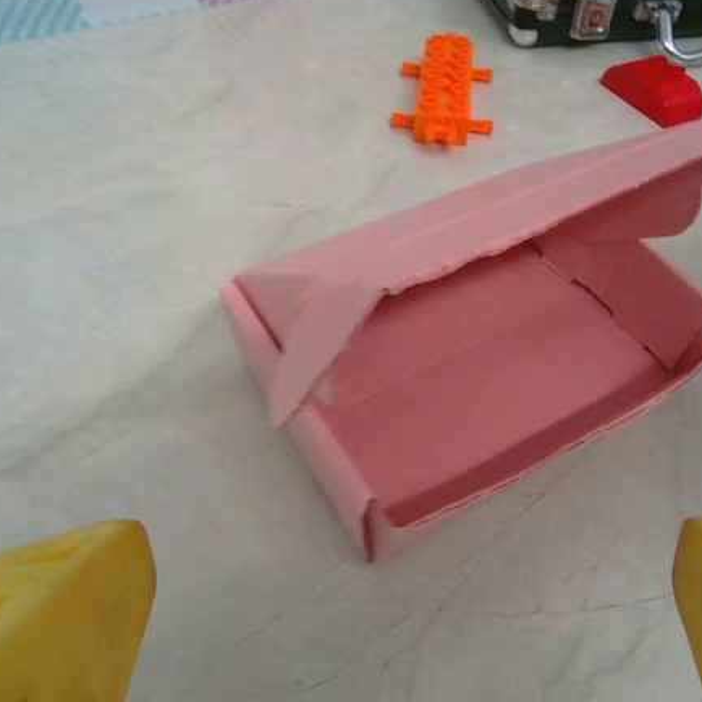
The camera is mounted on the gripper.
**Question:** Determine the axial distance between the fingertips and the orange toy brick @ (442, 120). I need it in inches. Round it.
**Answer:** 12 in

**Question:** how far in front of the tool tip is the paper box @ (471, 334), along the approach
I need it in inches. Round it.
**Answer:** 7 in

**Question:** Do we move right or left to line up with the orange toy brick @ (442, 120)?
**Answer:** right

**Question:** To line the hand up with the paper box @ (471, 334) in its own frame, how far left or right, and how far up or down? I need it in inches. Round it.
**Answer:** right: 1 in, down: 2 in

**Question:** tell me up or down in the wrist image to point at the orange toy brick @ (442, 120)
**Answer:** up

